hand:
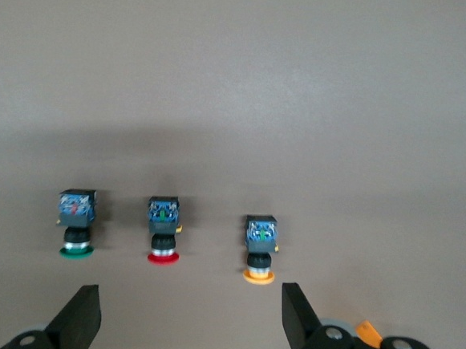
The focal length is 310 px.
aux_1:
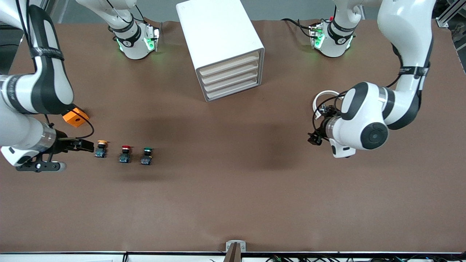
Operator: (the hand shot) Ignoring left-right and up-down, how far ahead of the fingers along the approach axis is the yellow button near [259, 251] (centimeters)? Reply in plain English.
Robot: Moving straight along its axis, the tool tip reaches the level of the yellow button near [259, 251] after 20.0 cm.
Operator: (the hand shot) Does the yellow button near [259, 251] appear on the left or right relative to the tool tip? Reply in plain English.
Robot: The lateral correction needed for the yellow button near [259, 251] is to the right.
